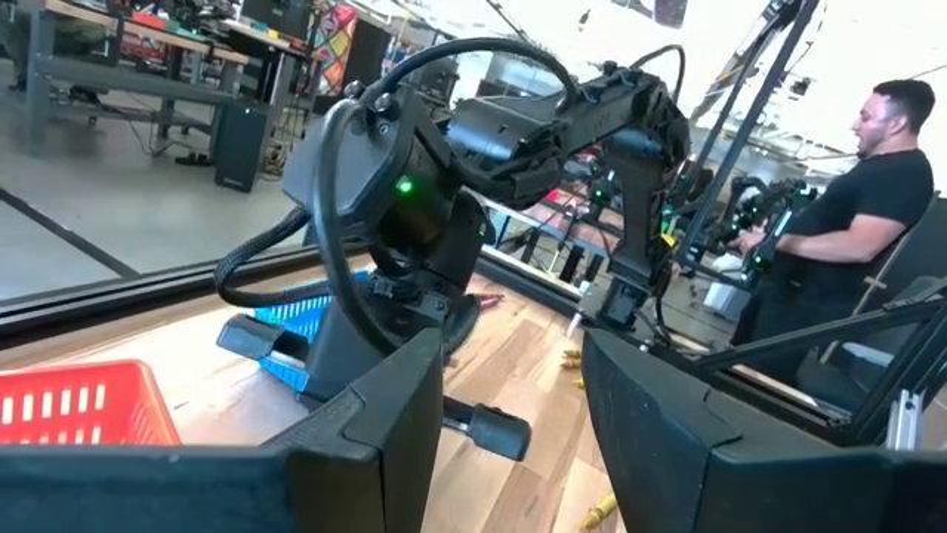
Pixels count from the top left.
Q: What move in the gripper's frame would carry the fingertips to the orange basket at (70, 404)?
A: Left: 21.9 centimeters; down: 9.2 centimeters; forward: 10.8 centimeters.
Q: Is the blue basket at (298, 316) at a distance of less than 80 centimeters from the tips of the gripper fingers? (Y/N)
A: Y.
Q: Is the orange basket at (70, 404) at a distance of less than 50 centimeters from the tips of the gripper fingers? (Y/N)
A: Y.
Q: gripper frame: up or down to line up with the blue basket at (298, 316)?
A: Down.
